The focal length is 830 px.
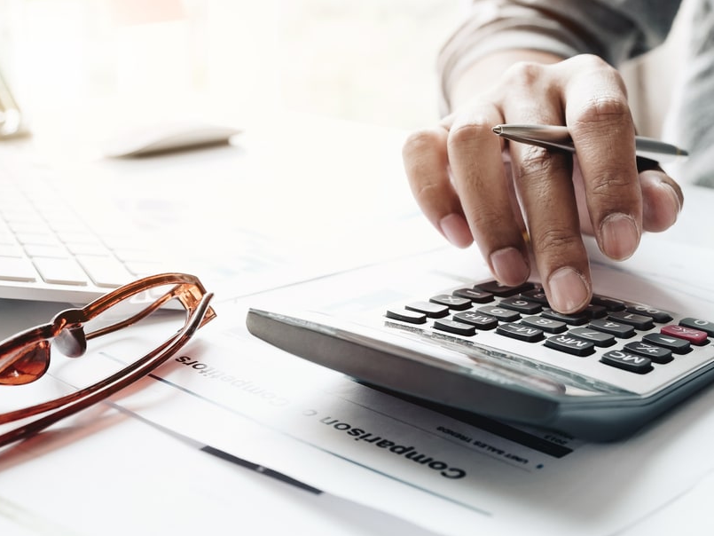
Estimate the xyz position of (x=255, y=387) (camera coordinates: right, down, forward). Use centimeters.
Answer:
(-4, 5, 33)

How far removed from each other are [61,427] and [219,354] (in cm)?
8

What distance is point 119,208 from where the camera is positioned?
599mm

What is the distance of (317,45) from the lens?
319 cm

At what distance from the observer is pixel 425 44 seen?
2.94 m

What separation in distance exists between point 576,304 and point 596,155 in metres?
0.10

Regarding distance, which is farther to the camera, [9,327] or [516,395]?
[9,327]

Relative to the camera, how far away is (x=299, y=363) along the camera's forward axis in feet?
1.17

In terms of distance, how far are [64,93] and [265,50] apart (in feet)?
1.46

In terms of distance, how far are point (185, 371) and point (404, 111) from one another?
2764 mm

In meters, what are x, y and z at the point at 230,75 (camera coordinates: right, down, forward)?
(-0.23, -0.35, 1.51)

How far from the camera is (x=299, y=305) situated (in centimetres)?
42

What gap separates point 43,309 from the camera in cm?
43

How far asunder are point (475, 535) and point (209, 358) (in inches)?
6.4

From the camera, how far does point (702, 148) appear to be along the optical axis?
92cm

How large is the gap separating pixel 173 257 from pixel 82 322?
0.18 meters

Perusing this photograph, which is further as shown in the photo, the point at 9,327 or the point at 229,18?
the point at 229,18

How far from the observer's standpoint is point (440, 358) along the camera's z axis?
0.89 ft

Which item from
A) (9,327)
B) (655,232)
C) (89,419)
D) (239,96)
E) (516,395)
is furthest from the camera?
(239,96)

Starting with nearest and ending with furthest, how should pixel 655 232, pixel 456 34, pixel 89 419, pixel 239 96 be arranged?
pixel 89 419 < pixel 655 232 < pixel 456 34 < pixel 239 96

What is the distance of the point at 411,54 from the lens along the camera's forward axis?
2.98 metres

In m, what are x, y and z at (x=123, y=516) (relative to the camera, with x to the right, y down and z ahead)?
(-0.07, 0.08, 0.25)

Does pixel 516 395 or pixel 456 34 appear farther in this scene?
pixel 456 34
